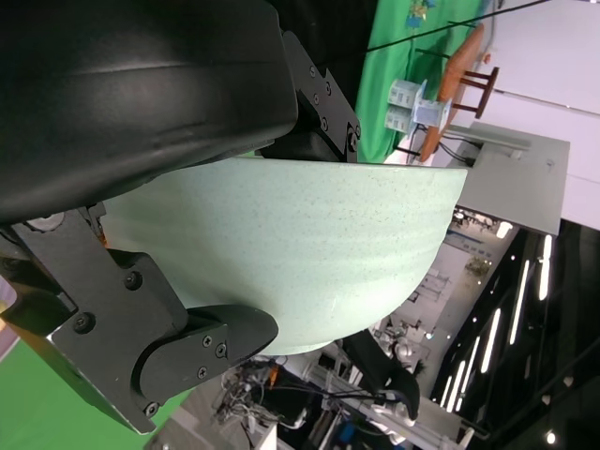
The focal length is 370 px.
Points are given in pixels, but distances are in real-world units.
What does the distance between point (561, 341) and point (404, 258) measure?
558.3 cm

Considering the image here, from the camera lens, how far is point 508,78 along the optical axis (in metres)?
1.65

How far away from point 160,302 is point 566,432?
5197 mm

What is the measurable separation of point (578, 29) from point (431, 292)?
4564 mm

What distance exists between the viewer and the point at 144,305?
0.240 ft

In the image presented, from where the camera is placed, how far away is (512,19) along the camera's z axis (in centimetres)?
152.2

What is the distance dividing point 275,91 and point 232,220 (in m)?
0.04

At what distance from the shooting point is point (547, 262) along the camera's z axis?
5.10 metres

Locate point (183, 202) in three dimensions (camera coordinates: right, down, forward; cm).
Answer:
(-3.1, -0.6, 9.4)

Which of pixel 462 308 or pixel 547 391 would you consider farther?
pixel 462 308

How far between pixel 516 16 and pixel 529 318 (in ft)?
15.74

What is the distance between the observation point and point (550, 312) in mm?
4934

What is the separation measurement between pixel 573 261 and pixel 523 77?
4209 mm

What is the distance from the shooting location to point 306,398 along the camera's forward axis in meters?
2.84

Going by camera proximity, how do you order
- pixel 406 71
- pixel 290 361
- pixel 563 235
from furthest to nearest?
pixel 563 235 > pixel 290 361 > pixel 406 71

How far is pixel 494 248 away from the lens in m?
5.32

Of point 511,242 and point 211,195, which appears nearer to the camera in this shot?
point 211,195

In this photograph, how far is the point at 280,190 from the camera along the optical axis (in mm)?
91

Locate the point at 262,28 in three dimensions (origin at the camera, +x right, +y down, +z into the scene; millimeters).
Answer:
(-8, -38, 70)

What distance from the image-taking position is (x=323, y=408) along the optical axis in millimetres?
2806

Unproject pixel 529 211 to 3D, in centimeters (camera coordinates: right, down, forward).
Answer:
(63.8, -4.1, 103.9)

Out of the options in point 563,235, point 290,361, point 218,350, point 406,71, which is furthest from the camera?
point 563,235

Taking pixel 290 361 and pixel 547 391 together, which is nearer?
pixel 290 361
